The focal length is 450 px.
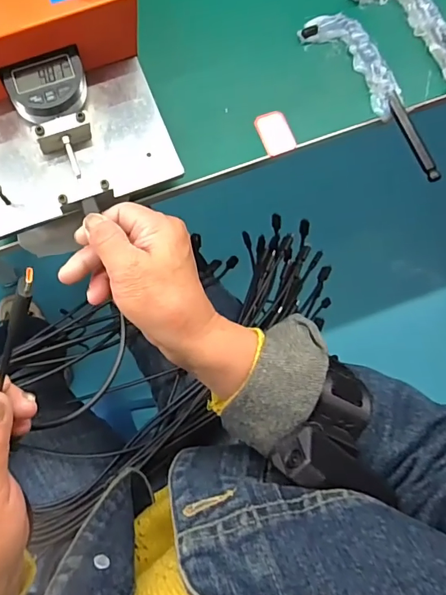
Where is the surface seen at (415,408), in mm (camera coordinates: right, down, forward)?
(112, 63, 331)

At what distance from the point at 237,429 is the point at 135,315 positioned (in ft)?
0.34

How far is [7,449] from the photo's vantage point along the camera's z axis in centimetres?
21.8

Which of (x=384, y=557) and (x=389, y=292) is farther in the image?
(x=389, y=292)

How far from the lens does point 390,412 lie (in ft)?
1.06

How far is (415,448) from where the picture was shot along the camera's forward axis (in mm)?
316

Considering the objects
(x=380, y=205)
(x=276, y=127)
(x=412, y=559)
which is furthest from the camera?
(x=380, y=205)

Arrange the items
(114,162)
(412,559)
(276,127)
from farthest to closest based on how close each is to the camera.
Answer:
(276,127)
(114,162)
(412,559)

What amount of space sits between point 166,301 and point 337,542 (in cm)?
13.6

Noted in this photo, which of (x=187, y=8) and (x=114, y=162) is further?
(x=187, y=8)

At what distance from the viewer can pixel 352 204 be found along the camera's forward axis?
154.1 centimetres

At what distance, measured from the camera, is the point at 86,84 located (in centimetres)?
30.6

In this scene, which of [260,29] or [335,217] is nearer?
[260,29]

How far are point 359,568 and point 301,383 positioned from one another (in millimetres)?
101

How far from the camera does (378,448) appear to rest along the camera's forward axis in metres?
0.32

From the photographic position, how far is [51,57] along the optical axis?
0.915ft

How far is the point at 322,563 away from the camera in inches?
8.69

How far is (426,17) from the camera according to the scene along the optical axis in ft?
1.27

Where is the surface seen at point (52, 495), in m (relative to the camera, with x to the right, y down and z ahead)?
(-0.186, 0.202, 0.478)

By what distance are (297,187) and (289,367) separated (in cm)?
138.8

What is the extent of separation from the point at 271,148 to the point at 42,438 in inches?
15.35

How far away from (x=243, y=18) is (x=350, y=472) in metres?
0.56

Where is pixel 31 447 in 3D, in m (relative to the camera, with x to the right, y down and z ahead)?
(-0.219, 0.163, 0.495)
